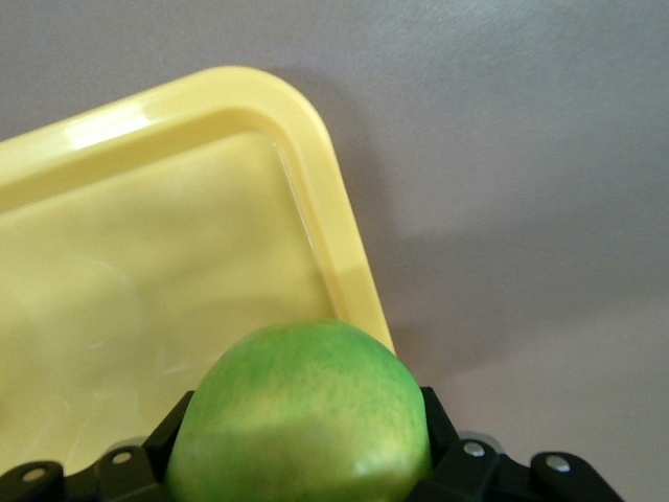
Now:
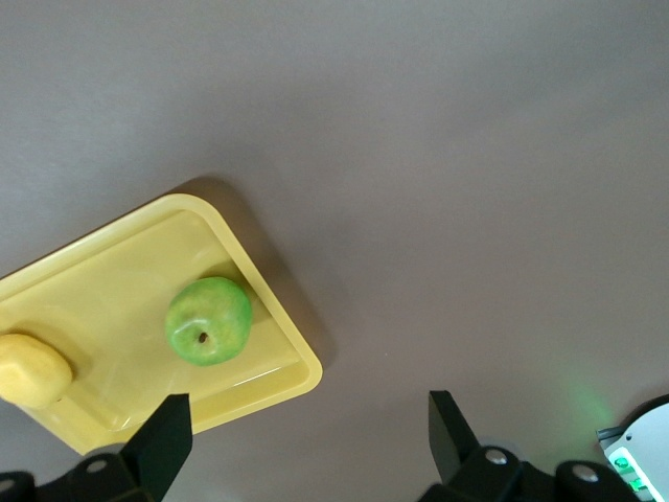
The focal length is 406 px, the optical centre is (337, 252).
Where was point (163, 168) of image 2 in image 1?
[213, 37]
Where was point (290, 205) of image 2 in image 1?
[455, 167]
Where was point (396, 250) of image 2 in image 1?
[630, 296]
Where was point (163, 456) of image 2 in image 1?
on the gripper
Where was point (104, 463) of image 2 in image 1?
on the gripper
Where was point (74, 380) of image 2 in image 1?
out of view
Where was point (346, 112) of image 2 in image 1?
out of view
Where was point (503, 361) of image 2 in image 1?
out of view
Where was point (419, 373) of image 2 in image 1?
out of view
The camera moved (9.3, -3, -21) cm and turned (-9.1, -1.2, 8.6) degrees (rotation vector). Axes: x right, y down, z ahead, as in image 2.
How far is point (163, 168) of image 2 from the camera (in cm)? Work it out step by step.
Same point in image 1: (213, 37)
Lens distortion: small
With the camera's turn undone = (213, 37) rotated by (9.1, 1.2, -8.6) degrees = (172, -28)
Parallax in y = -28 - 168 = -196 px
Pixels from centre = -28 - 252 = -280 px
Depth = (focal length * move down - pixels from centre * move ahead) / parallax = (406 * (-3) - (-280) * (-21)) / (-196) = (-1218 - 5880) / (-196) = -7098 / (-196) = 36.2 cm
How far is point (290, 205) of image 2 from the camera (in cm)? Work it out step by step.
Same point in image 1: (455, 167)
Lens distortion: small
With the camera's turn undone = (455, 167) rotated by (9.1, 1.2, -8.6) degrees = (451, 77)
Parallax in x = 451 - 290 = 161 px
Pixels from centre = 451 - 337 = 114 px
Depth = (focal length * move right - pixels from centre * move ahead) / parallax = (406 * 9.3 - 114 * (-21)) / 161 = (3775.8 - (-2394)) / 161 = 6169.8 / 161 = 38.3 cm
